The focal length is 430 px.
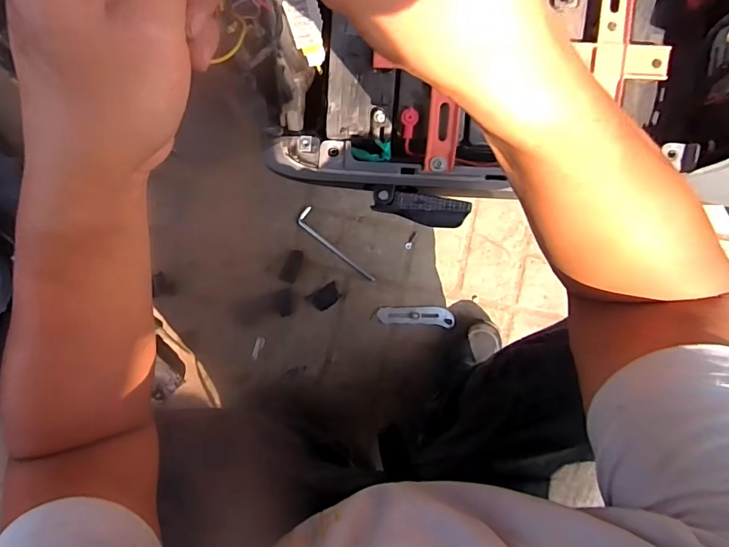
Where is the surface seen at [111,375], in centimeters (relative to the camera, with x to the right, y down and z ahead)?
(-15.6, 6.2, 25.0)

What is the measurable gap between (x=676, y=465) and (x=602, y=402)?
0.153 feet

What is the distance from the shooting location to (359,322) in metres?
0.748

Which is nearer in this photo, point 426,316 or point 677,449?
point 677,449

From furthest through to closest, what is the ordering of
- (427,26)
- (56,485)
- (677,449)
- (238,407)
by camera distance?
(238,407)
(56,485)
(677,449)
(427,26)

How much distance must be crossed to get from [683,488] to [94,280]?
0.953 ft

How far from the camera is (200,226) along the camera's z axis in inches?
28.60

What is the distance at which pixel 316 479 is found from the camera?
695 mm

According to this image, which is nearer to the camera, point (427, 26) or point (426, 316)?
point (427, 26)

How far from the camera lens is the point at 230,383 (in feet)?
2.396

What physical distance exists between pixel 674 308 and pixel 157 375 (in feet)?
2.363

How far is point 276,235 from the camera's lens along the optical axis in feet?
2.409

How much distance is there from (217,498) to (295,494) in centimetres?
13.0

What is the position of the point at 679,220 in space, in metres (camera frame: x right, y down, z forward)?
(0.172, -0.029, 0.249)

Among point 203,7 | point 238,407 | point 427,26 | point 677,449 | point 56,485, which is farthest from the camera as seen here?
point 238,407

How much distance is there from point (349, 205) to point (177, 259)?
31.9 cm

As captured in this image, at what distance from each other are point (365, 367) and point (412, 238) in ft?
0.791

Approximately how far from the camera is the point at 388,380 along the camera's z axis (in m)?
0.749

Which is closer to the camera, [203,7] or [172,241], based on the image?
[203,7]

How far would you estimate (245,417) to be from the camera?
0.724 meters

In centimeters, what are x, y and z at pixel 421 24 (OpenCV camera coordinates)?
(1.9, -8.4, 14.7)

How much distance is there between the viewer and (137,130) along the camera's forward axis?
154mm

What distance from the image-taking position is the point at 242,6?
8.04 inches
